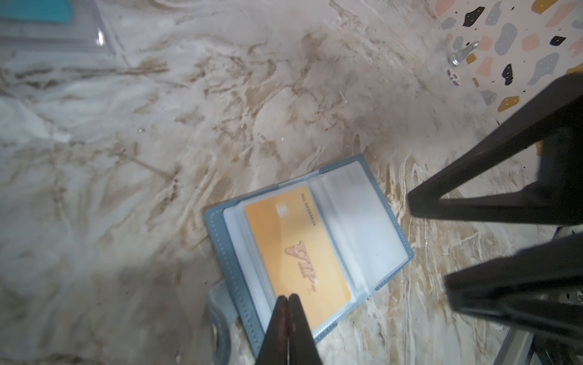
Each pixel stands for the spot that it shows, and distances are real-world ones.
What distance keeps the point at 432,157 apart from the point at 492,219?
214 mm

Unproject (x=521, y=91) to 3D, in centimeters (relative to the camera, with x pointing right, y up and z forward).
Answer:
(55.4, 21.9, 48.6)

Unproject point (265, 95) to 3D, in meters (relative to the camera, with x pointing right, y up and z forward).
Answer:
(-0.021, 0.080, 0.187)

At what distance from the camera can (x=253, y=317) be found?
0.121 m

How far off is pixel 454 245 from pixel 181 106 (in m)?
0.317

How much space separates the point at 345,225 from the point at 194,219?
114 mm

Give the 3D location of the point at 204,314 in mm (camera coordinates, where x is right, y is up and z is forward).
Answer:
(-47, -66, 116)

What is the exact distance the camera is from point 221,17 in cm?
19.5

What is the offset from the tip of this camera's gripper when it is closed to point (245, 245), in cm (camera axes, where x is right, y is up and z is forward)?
(-2.7, 1.7, 3.6)

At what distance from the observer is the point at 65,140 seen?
113mm

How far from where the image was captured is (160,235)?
4.66 inches

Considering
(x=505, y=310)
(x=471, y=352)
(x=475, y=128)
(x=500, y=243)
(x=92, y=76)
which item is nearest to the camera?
(x=505, y=310)

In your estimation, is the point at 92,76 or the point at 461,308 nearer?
the point at 461,308

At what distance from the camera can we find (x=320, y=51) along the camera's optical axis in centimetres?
25.0

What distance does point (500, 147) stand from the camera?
9.0cm

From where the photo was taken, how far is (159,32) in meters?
0.160

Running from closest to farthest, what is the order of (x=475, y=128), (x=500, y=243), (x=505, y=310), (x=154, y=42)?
(x=505, y=310), (x=154, y=42), (x=500, y=243), (x=475, y=128)

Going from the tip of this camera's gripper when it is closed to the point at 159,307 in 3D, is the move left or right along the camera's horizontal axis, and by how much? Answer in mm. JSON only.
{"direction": "left", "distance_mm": 68}

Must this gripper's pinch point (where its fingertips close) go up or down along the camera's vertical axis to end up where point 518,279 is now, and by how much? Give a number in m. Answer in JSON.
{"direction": "up", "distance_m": 0.026}

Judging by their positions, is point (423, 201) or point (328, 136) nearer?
point (423, 201)

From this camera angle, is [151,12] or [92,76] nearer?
[92,76]

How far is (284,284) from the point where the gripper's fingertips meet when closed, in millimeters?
38

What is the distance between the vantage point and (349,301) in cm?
15.0

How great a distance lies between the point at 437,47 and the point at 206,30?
1.688 ft

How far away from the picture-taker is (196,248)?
12.5cm

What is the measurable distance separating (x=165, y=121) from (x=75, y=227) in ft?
0.247

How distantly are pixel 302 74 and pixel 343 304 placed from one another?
207 millimetres
